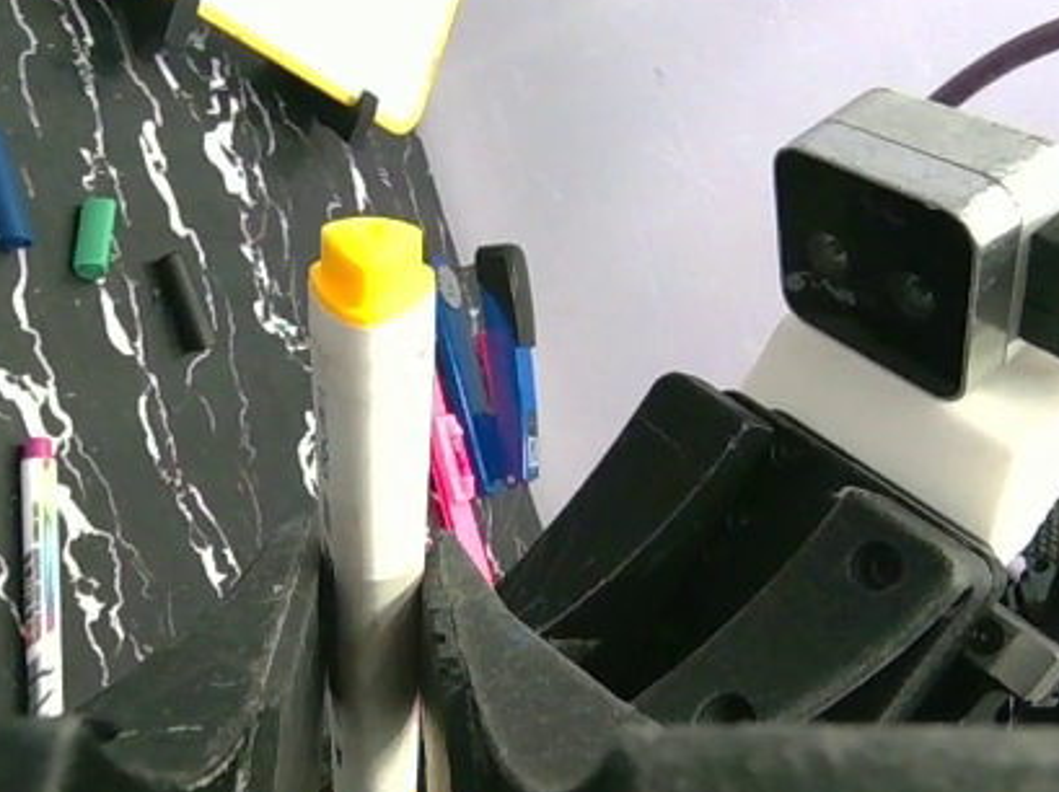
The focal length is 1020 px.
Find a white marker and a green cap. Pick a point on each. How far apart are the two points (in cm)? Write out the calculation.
White marker: pixel (371, 275), depth ≈ 10.7 cm
Green cap: pixel (97, 223), depth ≈ 38.1 cm
Offset across the image ≈ 12.2 cm
Depth offset = 38.1 - 10.7 = 27.4 cm
Distance = sqrt(offset across the image^2 + depth offset^2) = sqrt(12.2^2 + 27.4^2) = 30.0 cm
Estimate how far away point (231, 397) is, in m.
0.44
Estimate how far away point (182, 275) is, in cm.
41.7
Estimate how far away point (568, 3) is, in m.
0.68
